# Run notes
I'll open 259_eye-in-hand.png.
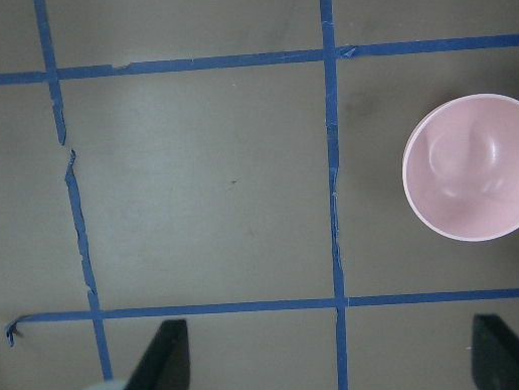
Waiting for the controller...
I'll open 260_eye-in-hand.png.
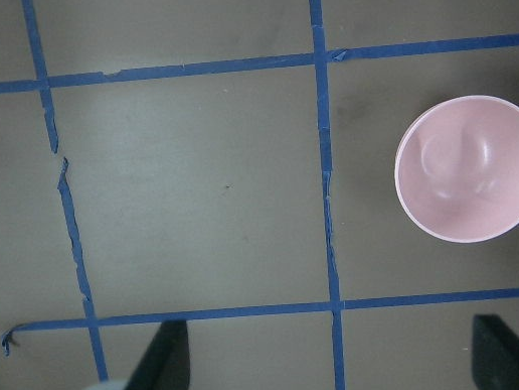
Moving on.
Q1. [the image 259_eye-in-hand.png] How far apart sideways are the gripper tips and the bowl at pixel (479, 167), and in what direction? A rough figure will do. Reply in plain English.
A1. Best guess: 15 centimeters right.

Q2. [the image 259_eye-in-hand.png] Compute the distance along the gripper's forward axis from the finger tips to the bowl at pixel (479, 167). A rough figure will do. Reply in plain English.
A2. I'd say 26 centimeters.

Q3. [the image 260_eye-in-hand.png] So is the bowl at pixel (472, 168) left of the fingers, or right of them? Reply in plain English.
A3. Easy: right.

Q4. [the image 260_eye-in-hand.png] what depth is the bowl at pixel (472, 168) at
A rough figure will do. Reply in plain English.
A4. Somewhere near 41 centimeters.

